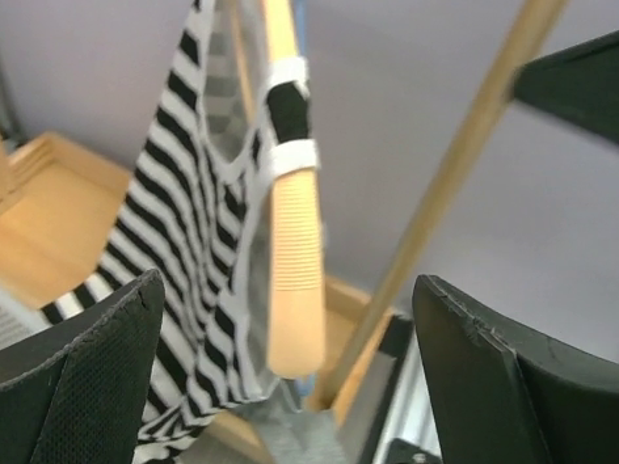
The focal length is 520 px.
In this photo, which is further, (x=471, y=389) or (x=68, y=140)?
(x=68, y=140)

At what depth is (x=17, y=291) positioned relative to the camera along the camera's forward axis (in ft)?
2.121

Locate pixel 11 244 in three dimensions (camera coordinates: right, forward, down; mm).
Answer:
(-404, 689, 17)

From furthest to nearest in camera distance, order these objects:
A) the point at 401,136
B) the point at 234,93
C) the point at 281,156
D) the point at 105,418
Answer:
the point at 401,136
the point at 234,93
the point at 281,156
the point at 105,418

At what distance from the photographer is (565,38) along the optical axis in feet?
1.404

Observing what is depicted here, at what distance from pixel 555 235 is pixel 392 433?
29.9 cm

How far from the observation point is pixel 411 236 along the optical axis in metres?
0.374

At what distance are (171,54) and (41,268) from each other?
328mm

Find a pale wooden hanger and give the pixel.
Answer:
[294, 232]

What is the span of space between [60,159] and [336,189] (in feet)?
1.419

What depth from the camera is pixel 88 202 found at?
750 mm

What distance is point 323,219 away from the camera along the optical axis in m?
0.715

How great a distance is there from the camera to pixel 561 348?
93 mm

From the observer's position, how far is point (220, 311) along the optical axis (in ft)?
1.074

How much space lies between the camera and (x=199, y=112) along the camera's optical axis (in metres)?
0.420

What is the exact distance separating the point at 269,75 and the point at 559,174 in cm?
40.2

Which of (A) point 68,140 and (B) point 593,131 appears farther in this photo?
(A) point 68,140

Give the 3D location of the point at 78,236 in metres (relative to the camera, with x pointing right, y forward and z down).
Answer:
(-0.323, 0.714, 0.006)
